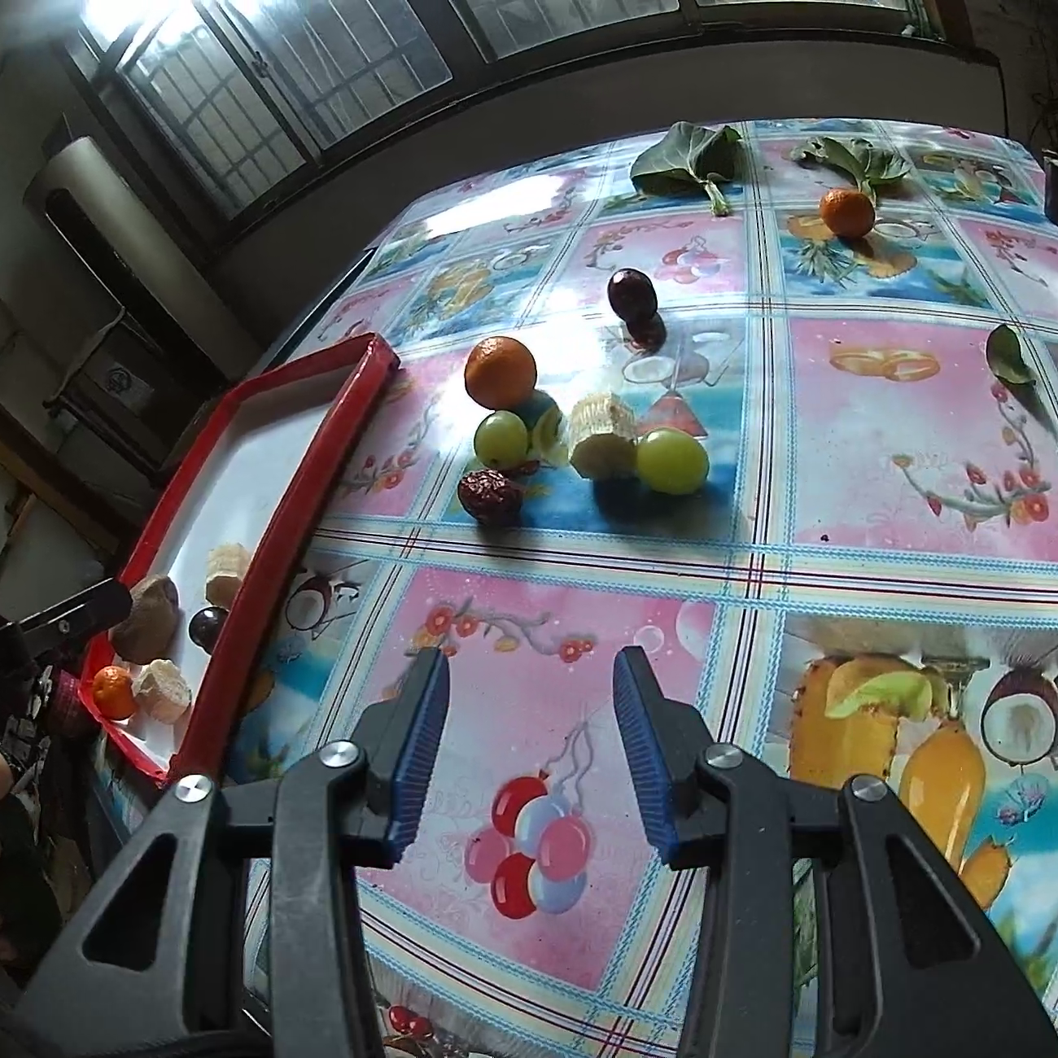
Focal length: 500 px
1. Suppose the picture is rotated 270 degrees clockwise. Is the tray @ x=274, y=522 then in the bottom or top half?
bottom
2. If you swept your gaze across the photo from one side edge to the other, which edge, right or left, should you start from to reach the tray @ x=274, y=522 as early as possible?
left
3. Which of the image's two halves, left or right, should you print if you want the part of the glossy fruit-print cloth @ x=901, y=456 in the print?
right
